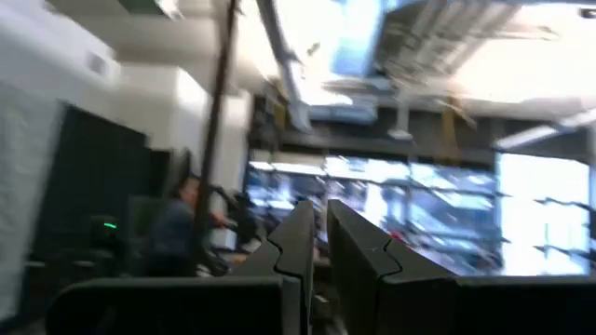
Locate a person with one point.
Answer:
(177, 232)

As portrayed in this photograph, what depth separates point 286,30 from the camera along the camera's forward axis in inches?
124.17

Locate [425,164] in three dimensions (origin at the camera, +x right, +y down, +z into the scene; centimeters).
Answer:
(203.9, -2.2, 480.5)

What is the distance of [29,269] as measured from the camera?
214.9 cm

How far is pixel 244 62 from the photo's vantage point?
398.2 centimetres

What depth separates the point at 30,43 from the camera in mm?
2733

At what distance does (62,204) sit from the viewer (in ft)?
7.935

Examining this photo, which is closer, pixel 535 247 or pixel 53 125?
pixel 53 125

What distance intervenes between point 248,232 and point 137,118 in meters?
2.461

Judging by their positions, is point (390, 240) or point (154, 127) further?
point (154, 127)

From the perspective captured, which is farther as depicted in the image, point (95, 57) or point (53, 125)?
point (95, 57)

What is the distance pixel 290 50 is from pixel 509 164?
12.439ft

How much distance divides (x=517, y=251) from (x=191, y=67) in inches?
210.03

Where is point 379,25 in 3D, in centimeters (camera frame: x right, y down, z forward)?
(81.8, -137.9, 297.8)

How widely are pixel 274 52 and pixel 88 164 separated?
214.8 cm

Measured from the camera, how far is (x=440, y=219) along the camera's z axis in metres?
4.674

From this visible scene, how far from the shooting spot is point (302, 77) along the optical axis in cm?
407.3

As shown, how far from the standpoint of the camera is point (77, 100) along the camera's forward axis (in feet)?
10.498
